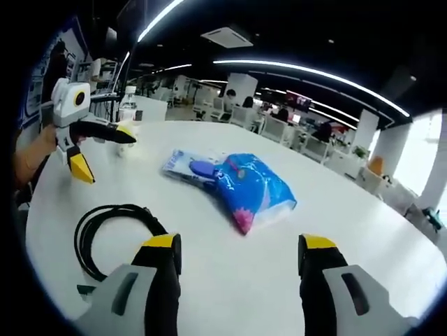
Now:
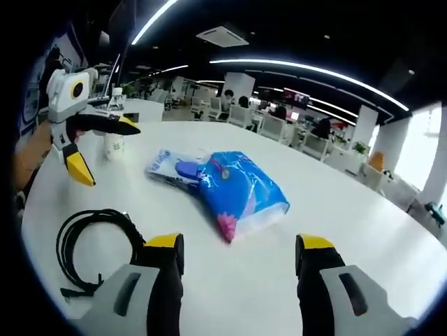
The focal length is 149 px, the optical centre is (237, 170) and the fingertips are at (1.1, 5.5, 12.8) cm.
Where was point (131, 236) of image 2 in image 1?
[154, 229]
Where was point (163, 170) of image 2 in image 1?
[178, 168]
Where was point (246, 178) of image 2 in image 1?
[261, 178]
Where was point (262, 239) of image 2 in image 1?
[274, 233]
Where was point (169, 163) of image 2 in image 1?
[183, 162]
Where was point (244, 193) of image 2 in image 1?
[260, 191]
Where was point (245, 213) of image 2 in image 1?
[261, 208]
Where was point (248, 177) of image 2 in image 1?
[263, 177]
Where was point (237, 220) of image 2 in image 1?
[253, 214]
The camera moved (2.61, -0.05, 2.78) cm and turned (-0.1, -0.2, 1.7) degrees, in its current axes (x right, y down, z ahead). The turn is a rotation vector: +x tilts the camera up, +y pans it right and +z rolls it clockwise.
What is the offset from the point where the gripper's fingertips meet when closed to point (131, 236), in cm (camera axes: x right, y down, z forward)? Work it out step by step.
Same point in image 1: (154, 229)
Lens distortion: too large to triangulate
Estimated depth ≈ 13.8 cm
Right of the camera ≈ -13.4 cm
Down from the camera ≈ 8.3 cm
Offset = (right, down, depth) - fingertips = (-13.4, 8.3, 13.8) - (1.1, 5.5, 12.8) = (-14.5, 2.8, 1.0) cm
Would closing now pinch that exact spot? no
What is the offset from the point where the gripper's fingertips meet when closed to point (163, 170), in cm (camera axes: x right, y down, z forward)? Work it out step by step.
Same point in image 1: (178, 168)
Lens distortion: too large to triangulate
Estimated depth ≈ 28.2 cm
Right of the camera ≈ -15.6 cm
Down from the camera ≈ 0.0 cm
Offset = (right, down, depth) - fingertips = (-15.6, 0.0, 28.2) - (1.1, 5.5, 12.8) = (-16.7, -5.5, 15.4) cm
Would closing now pinch that exact spot? no
